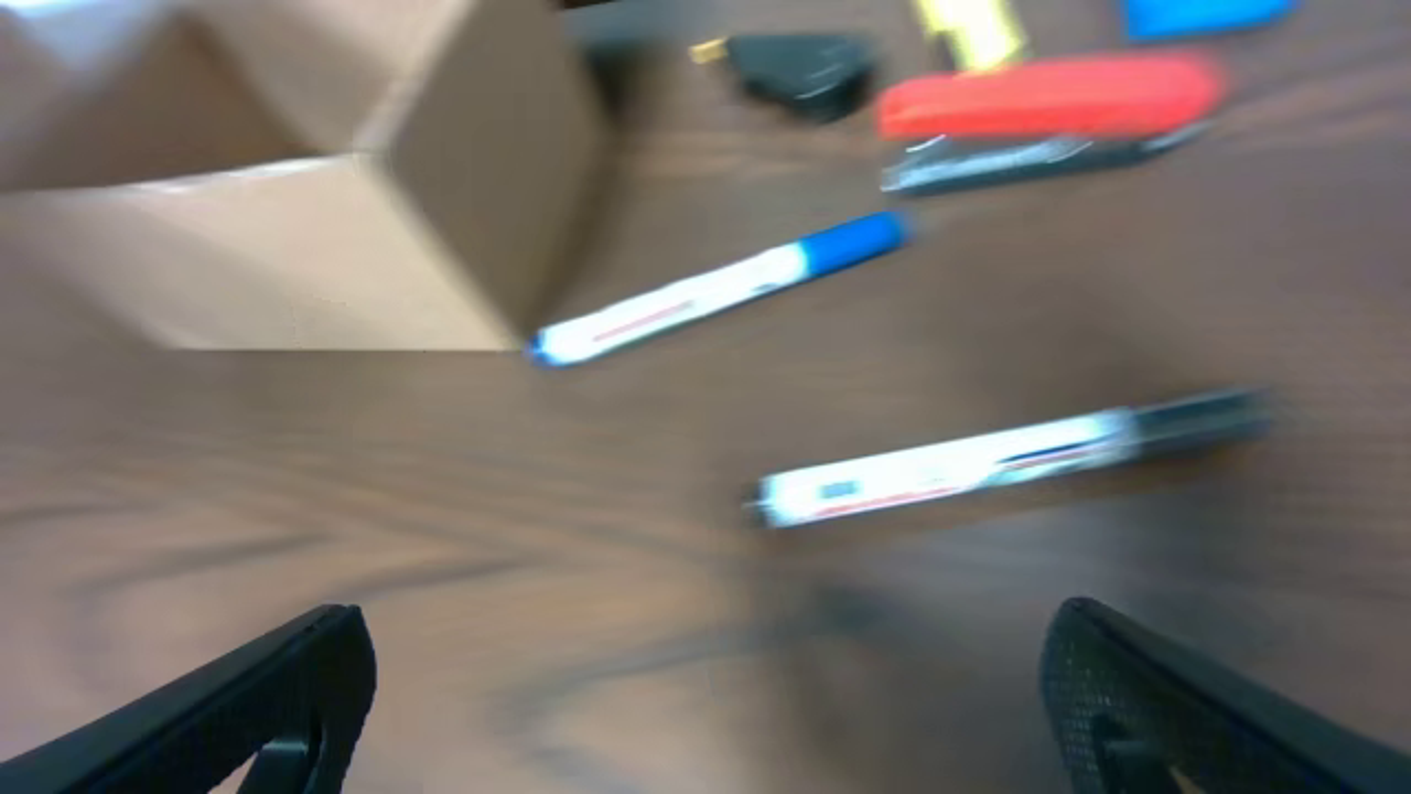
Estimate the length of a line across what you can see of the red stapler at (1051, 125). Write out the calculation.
Actual size ≈ 4.0 cm
Edge pixels: (1042, 60), (1058, 174)
Size in pixels = sqrt((1058 - 1042)^2 + (174 - 60)^2) = 115 px
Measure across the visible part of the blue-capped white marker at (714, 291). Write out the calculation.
Actual size ≈ 14.2 cm
Edge pixels: (533, 355), (904, 225)
Size in pixels = sqrt((904 - 533)^2 + (355 - 225)^2) = 393 px
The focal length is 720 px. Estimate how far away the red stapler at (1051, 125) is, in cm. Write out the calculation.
Distance = focal length * actual size / size in pixels = 720 * 4.0 / 115 = 25.0 cm
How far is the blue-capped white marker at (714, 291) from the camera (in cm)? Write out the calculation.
Distance = focal length * actual size / size in pixels = 720 * 14.2 / 393 = 26.0 cm
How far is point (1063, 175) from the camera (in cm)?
26.3
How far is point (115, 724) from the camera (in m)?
0.062
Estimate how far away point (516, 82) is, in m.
0.276
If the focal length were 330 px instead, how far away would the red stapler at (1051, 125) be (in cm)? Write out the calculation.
Distance = focal length * actual size / size in pixels = 330 * 4.0 / 115 = 11.5 cm
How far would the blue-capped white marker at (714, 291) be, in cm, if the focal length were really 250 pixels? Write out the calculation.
Distance = focal length * actual size / size in pixels = 250 * 14.2 / 393 = 9.0 cm
